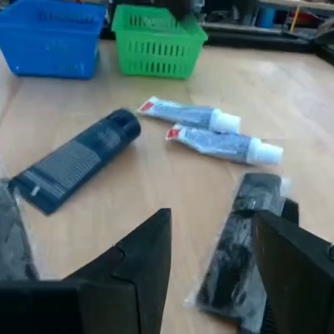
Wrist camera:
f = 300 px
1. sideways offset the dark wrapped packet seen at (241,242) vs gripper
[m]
Right 0.025 metres.
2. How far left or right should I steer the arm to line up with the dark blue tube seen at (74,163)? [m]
Left 0.087 metres.
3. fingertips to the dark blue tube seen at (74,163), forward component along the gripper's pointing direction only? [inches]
Around 4.1 inches.
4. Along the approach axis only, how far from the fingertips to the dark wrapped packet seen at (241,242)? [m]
Around 0.064 metres.
